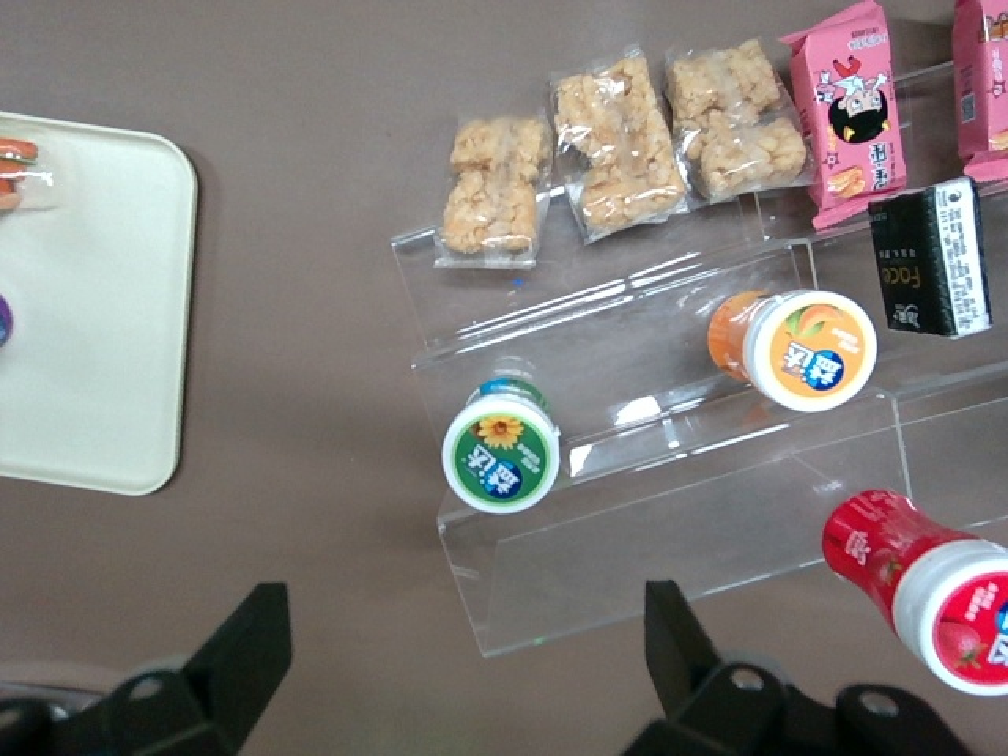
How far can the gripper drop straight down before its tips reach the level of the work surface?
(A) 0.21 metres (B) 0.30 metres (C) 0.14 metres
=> B
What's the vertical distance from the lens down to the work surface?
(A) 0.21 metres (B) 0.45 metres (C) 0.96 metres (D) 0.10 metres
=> B
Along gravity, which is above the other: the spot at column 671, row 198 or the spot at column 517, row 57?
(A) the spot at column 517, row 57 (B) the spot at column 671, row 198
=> B
